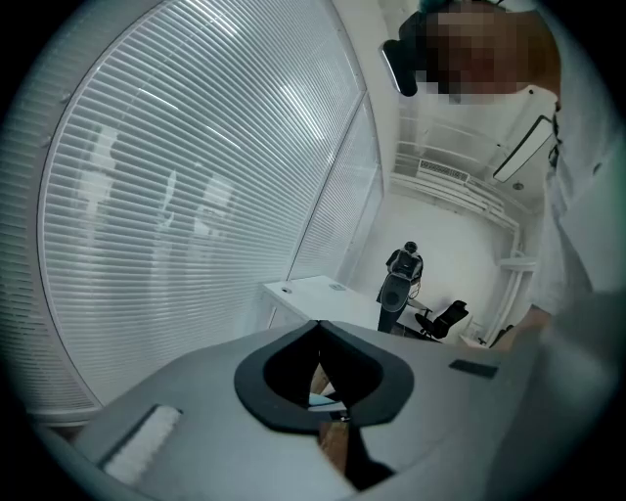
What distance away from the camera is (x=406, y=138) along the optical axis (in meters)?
2.028

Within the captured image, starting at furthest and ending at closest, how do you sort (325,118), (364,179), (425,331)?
(425,331), (364,179), (325,118)

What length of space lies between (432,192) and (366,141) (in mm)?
2026

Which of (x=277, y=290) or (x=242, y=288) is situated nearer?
(x=242, y=288)

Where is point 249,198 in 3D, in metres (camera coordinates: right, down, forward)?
(-0.257, -0.205, 0.541)

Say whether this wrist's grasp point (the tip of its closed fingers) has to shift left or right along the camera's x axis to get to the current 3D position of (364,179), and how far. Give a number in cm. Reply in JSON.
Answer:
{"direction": "right", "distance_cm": 53.7}

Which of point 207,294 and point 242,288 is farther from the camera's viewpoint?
point 242,288

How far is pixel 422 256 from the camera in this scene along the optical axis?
2605 mm

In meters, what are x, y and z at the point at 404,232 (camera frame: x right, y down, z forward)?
(1.851, -0.358, 2.759)

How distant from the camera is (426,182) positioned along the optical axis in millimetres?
2161

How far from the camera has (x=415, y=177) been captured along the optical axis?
2.255 meters

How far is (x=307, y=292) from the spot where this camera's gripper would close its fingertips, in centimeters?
81.0

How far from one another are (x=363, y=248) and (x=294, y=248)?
7.290 ft

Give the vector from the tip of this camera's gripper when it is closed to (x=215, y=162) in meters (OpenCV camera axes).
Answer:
(-0.324, -0.331, 0.269)

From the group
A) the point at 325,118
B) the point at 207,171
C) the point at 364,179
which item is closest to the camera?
the point at 207,171

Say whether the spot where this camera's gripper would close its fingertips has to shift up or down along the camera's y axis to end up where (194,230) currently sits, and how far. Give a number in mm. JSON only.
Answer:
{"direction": "up", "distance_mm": 117}

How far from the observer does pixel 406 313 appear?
2.513 metres

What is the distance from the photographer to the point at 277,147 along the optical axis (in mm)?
534

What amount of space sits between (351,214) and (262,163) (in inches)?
46.60

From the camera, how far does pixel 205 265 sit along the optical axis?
1.585ft

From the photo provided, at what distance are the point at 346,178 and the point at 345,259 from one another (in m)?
1.174

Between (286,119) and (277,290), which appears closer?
(286,119)

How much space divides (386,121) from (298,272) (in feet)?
6.463

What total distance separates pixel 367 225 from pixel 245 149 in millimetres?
2285

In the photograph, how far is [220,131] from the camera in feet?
1.115

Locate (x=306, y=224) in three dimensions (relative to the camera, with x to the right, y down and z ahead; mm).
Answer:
(-50, -159, 920)

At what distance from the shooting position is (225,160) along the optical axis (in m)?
0.401
